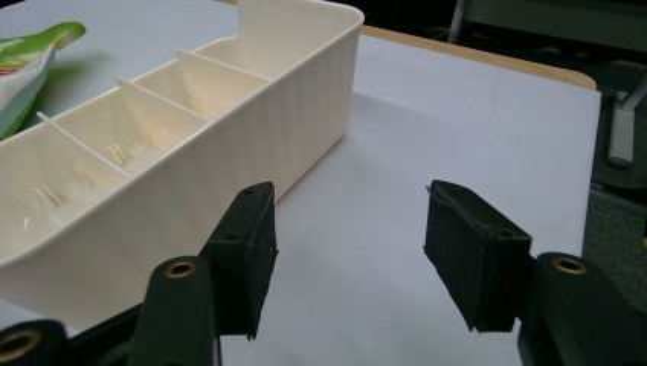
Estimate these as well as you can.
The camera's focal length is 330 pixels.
What's the depth to the white divided tray at pixel [191, 138]? [mm] Number only. 127
In this picture, how far from the camera is the surface at [594, 70]? [mm] Number only. 1628
what is distance of the surface at [237, 227] to the camera
[mm] Number only. 75
